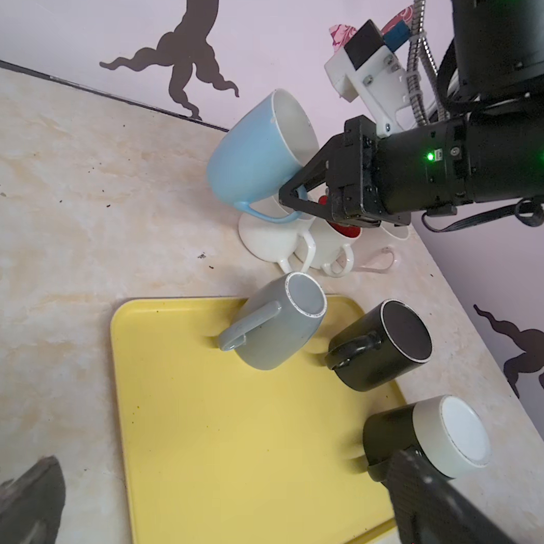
In a left-to-right mirrored copy of this picture, which half holds the black mug at x=384, y=345: right or left?
Left.
If a strip of tape covers one side edge of the picture far enough to hide the black mug at x=384, y=345 but not the light blue mug at x=270, y=145, which edge is it on: left or right?
Right.
